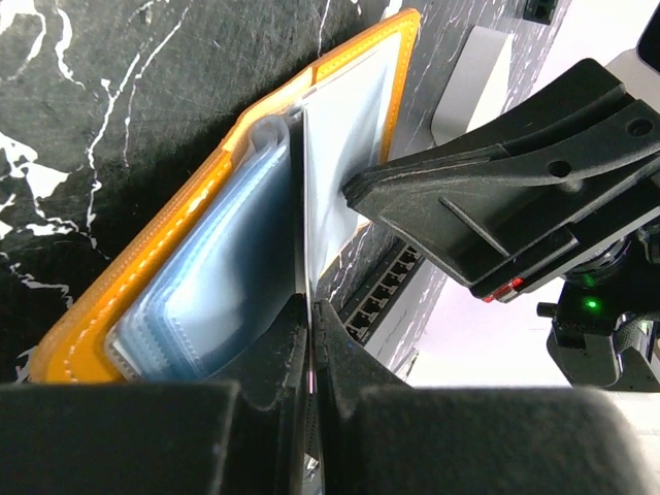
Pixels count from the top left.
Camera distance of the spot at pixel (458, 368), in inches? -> roughly 35.7 inches
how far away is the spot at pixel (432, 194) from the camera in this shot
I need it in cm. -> roughly 17.0 centimeters
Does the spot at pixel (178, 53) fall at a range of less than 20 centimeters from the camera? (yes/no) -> yes
